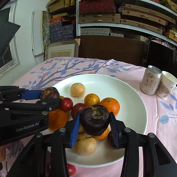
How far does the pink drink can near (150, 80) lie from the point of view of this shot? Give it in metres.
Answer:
0.210 metres
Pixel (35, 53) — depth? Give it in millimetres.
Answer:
1110 millimetres
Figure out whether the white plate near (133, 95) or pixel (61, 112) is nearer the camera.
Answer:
pixel (61, 112)
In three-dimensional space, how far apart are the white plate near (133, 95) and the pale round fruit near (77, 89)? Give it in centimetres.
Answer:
14.9 centimetres
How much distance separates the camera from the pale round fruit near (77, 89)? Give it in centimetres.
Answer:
21.9 centimetres
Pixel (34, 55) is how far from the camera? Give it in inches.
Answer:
43.6 inches
